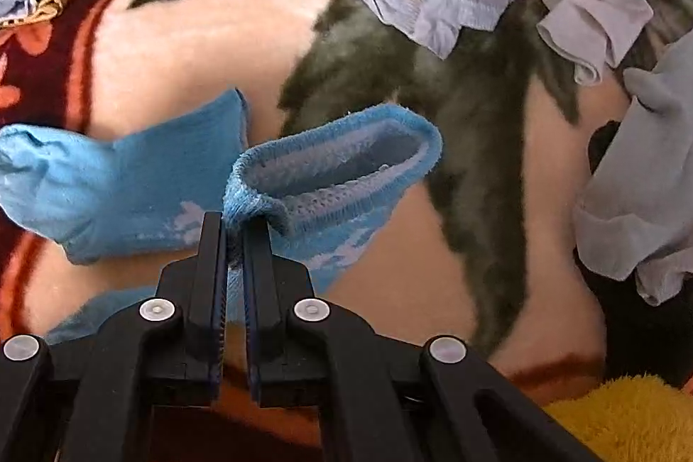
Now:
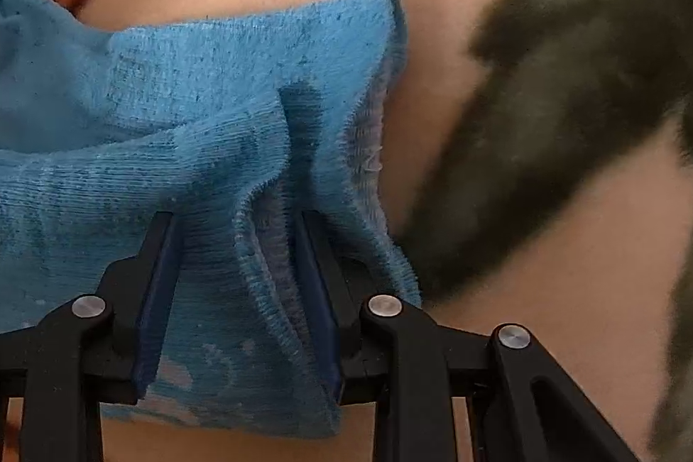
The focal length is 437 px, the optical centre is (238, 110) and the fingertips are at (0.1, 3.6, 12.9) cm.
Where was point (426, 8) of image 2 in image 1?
[256, 93]
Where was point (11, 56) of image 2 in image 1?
[46, 170]
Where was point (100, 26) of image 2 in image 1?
[105, 140]
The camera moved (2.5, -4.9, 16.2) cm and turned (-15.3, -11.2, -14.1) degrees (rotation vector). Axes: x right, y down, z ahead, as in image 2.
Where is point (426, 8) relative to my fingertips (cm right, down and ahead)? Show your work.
Same point in image 1: (256, 93)
Lens distortion: too large to triangulate
Depth by eye ≈ 12.9 cm
Right of the camera ≈ 6.1 cm
Down from the camera ≈ -3.3 cm
From the fingertips = (right, down, depth) − fingertips = (6.1, -3.3, 12.9) − (0.1, 3.6, 12.9) = (6.0, -6.9, 0.0) cm
Is that point where the fingertips would close? no
